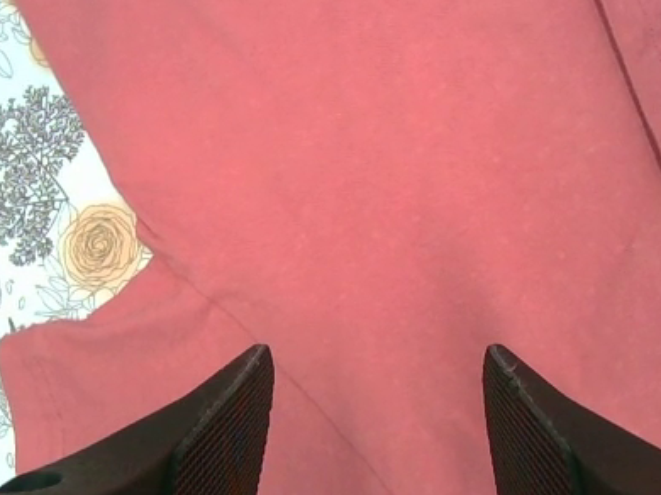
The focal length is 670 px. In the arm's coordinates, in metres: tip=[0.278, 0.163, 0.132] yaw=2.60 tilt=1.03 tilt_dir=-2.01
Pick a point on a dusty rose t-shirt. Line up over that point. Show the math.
Dusty rose t-shirt: at (341, 73)
Spot straight below the gripper: (431, 368)
Gap right in the picture: about -0.038 m
Gap up in the picture: about 0.124 m
Picture right, in the arm's axes = (cos(yaw), sin(yaw)) = (cos(2.60), sin(2.60)) = (-0.857, 0.516)
Picture up, in the arm's axes = (-sin(yaw), cos(yaw)) = (-0.516, -0.857)
Move = gap right * picture right + gap up * picture up = -0.038 * (-0.857, 0.516) + 0.124 * (-0.516, -0.857) = (-0.031, -0.126) m
New position = tip + move = (0.278, 0.163) + (-0.031, -0.126) = (0.247, 0.037) m
Length of the move = sqrt((-0.031)^2 + (-0.126)^2) = 0.130 m
Lined up before moving (within 0.02 m)? 0.130 >= 0.02, so no
